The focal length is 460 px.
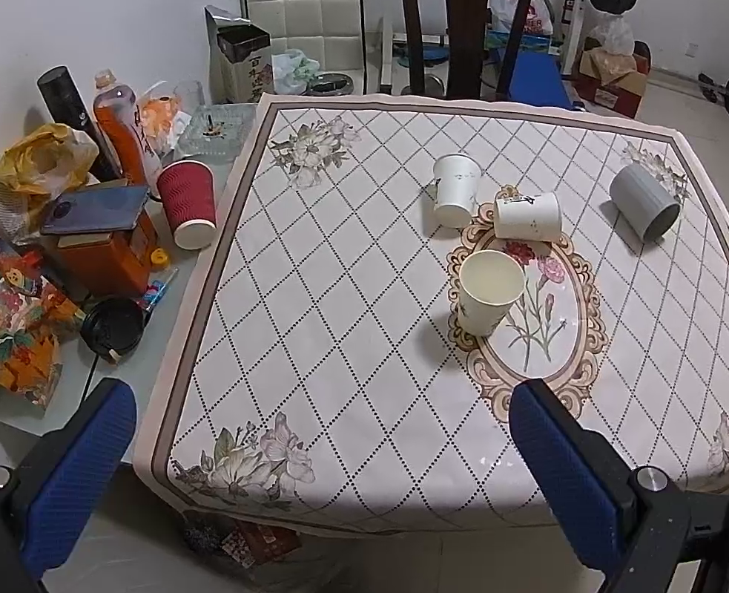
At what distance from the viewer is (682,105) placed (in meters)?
2.160

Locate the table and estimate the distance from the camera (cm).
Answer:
[391, 495], 44.7 cm

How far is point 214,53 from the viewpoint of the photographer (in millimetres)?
1130

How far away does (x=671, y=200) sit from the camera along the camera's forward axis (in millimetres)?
570

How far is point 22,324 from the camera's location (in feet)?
1.460

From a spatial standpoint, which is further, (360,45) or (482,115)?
(360,45)

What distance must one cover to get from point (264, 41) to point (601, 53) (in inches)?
70.16

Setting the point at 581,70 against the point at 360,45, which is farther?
the point at 581,70

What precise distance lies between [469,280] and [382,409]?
0.565ft

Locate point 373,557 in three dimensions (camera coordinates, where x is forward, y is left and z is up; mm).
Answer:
(980, -36, -634)

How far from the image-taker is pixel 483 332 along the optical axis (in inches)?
21.21

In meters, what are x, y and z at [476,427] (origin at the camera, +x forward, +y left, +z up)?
(0.486, -0.126, -0.148)

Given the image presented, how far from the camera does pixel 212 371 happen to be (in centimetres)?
52.4

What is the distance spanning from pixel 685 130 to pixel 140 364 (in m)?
2.781

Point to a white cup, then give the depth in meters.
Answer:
[455, 191], 0.607 meters

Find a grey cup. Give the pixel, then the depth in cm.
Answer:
(644,202), 58.7 cm

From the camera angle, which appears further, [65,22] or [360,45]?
[360,45]

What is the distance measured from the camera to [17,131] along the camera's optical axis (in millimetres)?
490

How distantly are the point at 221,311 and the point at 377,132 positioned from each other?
0.421 meters

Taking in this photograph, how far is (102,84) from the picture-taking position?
51.8cm
